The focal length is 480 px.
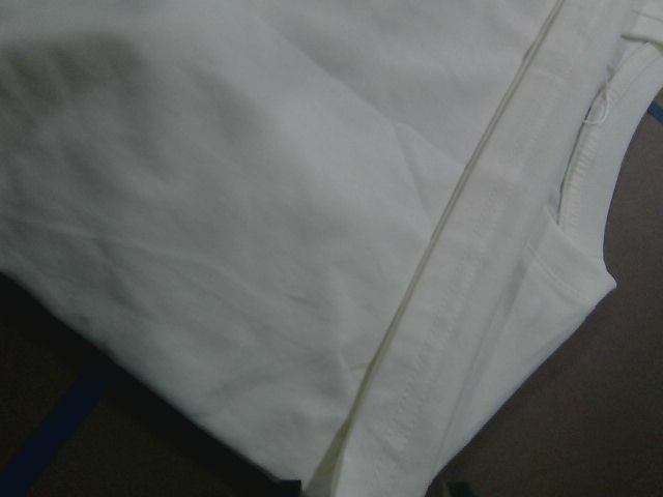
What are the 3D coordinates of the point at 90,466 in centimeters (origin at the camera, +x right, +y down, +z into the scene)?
(-8.1, 7.3, 15.9)

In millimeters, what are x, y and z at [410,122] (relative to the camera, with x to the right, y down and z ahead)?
(36, -57, 221)

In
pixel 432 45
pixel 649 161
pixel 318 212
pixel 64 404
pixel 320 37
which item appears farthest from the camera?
pixel 649 161

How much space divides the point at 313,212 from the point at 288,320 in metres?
0.044

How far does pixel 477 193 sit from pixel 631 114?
117mm

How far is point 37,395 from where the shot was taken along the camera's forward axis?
0.159m

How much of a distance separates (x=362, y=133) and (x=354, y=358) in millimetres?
97

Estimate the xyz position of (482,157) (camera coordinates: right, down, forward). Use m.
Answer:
(0.072, -0.043, 0.230)

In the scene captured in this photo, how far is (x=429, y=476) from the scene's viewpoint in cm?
18.5

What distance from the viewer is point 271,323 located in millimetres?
176

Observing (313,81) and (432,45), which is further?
(432,45)

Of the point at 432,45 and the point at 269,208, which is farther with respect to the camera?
the point at 432,45

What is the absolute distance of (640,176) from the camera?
0.865 ft

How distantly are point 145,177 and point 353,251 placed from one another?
0.083 meters

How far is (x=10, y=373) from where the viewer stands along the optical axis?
158 mm

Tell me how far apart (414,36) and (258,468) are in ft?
0.665

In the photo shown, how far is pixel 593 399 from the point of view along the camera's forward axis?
8.76 inches

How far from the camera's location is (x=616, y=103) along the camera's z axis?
0.264 metres

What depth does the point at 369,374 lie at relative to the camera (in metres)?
0.188

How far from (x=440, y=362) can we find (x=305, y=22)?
0.158m

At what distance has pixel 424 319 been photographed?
0.200 meters

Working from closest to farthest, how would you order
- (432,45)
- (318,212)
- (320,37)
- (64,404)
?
(64,404), (318,212), (320,37), (432,45)
